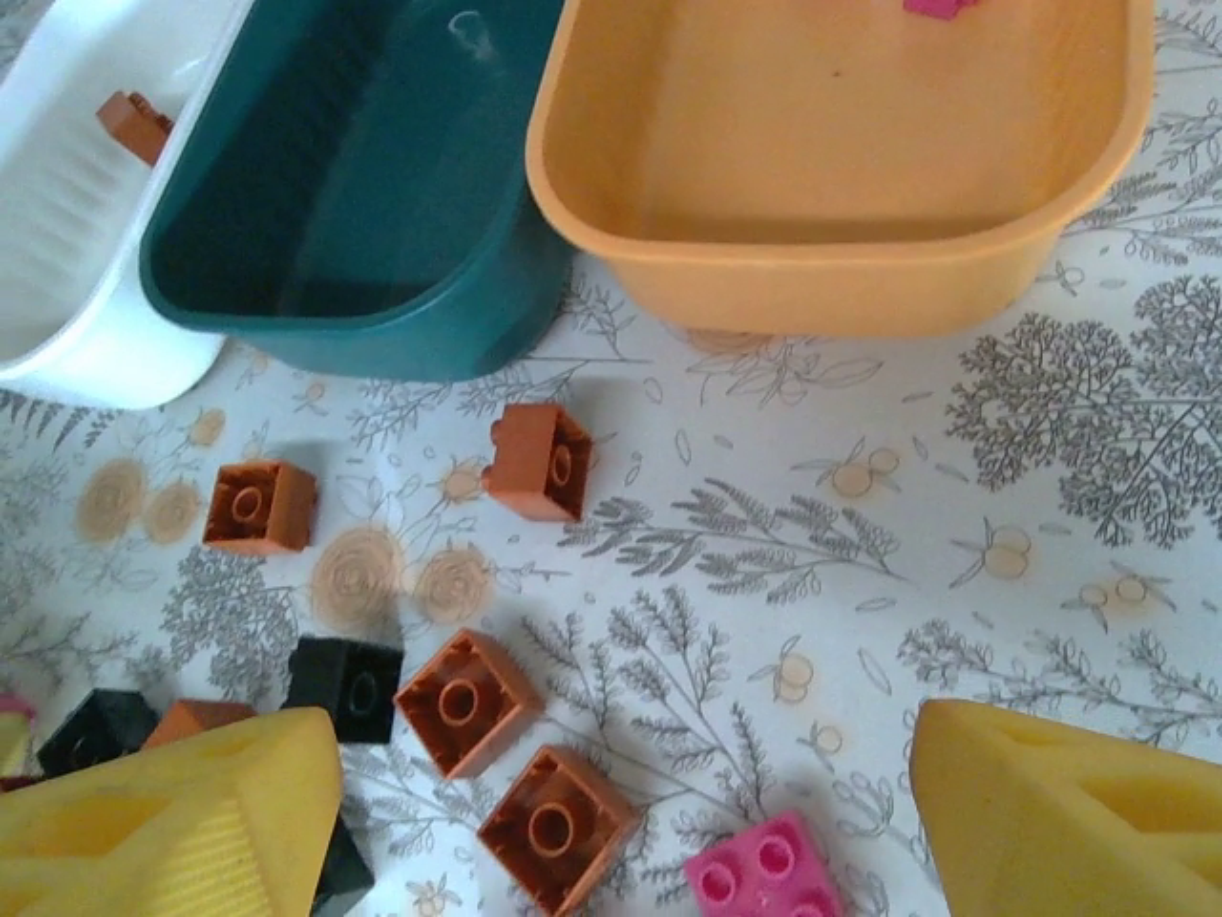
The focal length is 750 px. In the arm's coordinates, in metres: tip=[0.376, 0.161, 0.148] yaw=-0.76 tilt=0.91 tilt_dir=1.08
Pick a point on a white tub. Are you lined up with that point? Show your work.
White tub: at (83, 339)
Going straight down, the gripper lands at: (777, 766)
Offset right in the picture ≈ -0.233 m
Offset up in the picture ≈ 0.152 m
Picture right, in the arm's axes = (cos(yaw), sin(yaw)) = (cos(-0.76), sin(-0.76)) = (0.725, -0.689)
Picture up, in the arm's axes = (-sin(yaw), cos(yaw)) = (0.689, 0.725)
Move = offset right × picture right + offset up × picture up = -0.233 × (0.725, -0.689) + 0.152 × (0.689, 0.725) = (-0.064, 0.271) m
Target = tip + move = (0.376, 0.161) + (-0.064, 0.271) = (0.312, 0.432) m
Length of the move = √((-0.064)² + 0.271²) = 0.278 m
Lined up (within 0.02 m)? 0.278 ≥ 0.02, so no
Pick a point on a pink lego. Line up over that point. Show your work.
Pink lego: at (766, 870)
Going straight down, the gripper lands at: (777, 766)
Offset right in the picture ≈ -0.002 m
Offset up in the picture ≈ -0.024 m
Picture right, in the arm's axes = (cos(yaw), sin(yaw)) = (cos(-0.76), sin(-0.76)) = (0.725, -0.689)
Picture up, in the arm's axes = (-sin(yaw), cos(yaw)) = (0.689, 0.725)
Move = offset right × picture right + offset up × picture up = -0.002 × (0.725, -0.689) + (-0.024) × (0.689, 0.725) = (-0.018, -0.016) m
Target = tip + move = (0.376, 0.161) + (-0.018, -0.016) = (0.358, 0.145) m
Length of the move = √((-0.018)² + (-0.016)²) = 0.024 m
Lined up before the move (within 0.02 m)? 0.024 ≥ 0.02, so no
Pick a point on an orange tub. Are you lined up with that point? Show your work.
Orange tub: at (783, 167)
Going straight down, the gripper lands at: (777, 766)
Offset right in the picture ≈ 0.025 m
Offset up in the picture ≈ 0.202 m
Picture right, in the arm's axes = (cos(yaw), sin(yaw)) = (cos(-0.76), sin(-0.76)) = (0.725, -0.689)
Picture up, in the arm's axes = (-sin(yaw), cos(yaw)) = (0.689, 0.725)
Move = offset right × picture right + offset up × picture up = 0.025 × (0.725, -0.689) + 0.202 × (0.689, 0.725) = (0.157, 0.129) m
Target = tip + move = (0.376, 0.161) + (0.157, 0.129) = (0.533, 0.290) m
Length of the move = √(0.157² + 0.129²) = 0.203 m
Lined up (within 0.02 m)? 0.203 ≥ 0.02, so no
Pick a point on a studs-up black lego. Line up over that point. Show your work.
Studs-up black lego: at (111, 725)
Going straight down, the gripper lands at: (777, 766)
Offset right in the picture ≈ -0.227 m
Offset up in the picture ≈ 0.019 m
Picture right, in the arm's axes = (cos(yaw), sin(yaw)) = (cos(-0.76), sin(-0.76)) = (0.725, -0.689)
Picture up, in the arm's axes = (-sin(yaw), cos(yaw)) = (0.689, 0.725)
Move = offset right × picture right + offset up × picture up = -0.227 × (0.725, -0.689) + 0.019 × (0.689, 0.725) = (-0.151, 0.170) m
Target = tip + move = (0.376, 0.161) + (-0.151, 0.170) = (0.225, 0.331) m
Length of the move = √((-0.151)² + 0.170²) = 0.227 m
Lined up before the move (within 0.02 m)? 0.227 ≥ 0.02, so no
